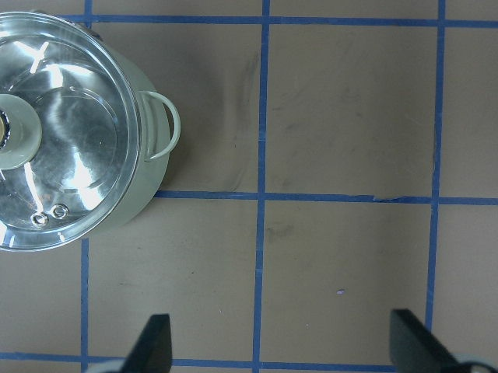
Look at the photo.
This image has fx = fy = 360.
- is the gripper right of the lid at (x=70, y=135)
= yes
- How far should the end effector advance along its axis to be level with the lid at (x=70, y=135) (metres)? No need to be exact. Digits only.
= 0.24
